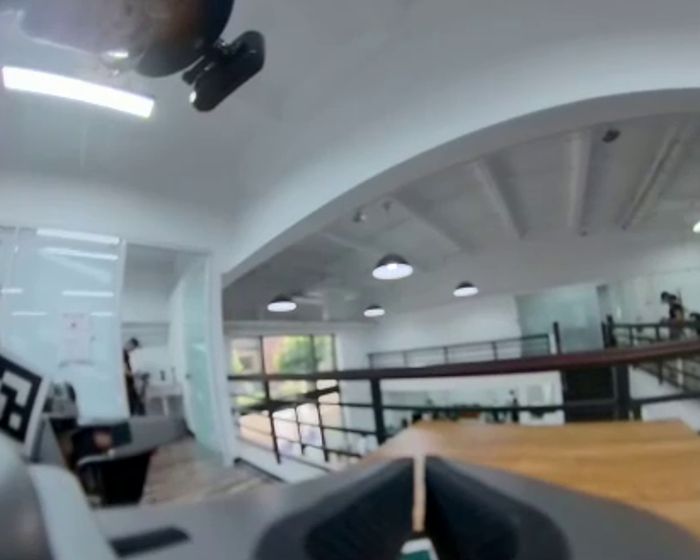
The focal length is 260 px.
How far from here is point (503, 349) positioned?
5886 millimetres

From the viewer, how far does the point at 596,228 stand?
464.2cm

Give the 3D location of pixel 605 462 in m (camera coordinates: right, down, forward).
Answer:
(0.595, 0.420, 0.311)

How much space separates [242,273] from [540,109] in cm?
311.4

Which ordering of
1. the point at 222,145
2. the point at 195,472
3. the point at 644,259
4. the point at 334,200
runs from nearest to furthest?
the point at 334,200
the point at 195,472
the point at 222,145
the point at 644,259

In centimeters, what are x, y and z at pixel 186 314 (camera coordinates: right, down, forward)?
(-225.5, 38.0, 340.4)

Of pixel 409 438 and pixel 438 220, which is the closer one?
pixel 409 438

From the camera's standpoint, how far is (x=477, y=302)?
6535mm

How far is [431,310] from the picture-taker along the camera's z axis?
24.175ft

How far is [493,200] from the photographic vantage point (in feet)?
14.290

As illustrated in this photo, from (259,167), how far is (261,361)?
196.03 inches

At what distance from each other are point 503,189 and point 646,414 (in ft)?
15.223

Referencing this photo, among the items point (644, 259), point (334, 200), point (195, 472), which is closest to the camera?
point (334, 200)

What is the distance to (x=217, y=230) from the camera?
125.65 inches

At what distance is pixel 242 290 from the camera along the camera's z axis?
20.642 ft

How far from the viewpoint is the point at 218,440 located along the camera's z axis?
8.090 ft

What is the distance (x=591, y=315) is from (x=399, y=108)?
22.676 ft

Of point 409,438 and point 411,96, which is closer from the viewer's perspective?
point 409,438

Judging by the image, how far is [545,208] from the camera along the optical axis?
4535mm

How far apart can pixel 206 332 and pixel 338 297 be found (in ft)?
13.589

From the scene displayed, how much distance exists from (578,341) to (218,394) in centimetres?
774.2

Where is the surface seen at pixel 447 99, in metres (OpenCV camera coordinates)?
(0.514, -1.122, 1.377)

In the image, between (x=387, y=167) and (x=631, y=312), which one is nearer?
(x=387, y=167)
